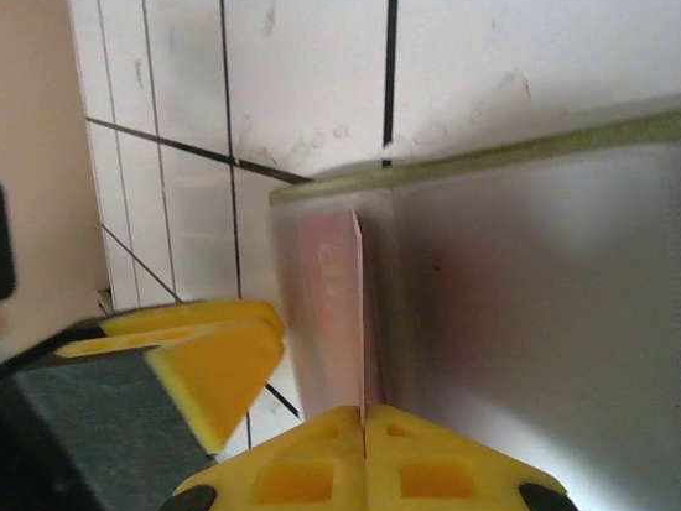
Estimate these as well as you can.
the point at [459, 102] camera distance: 10.9 cm.
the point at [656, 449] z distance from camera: 8.3 cm.
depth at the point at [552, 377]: 9.7 cm.
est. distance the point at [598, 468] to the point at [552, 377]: 1.8 cm.
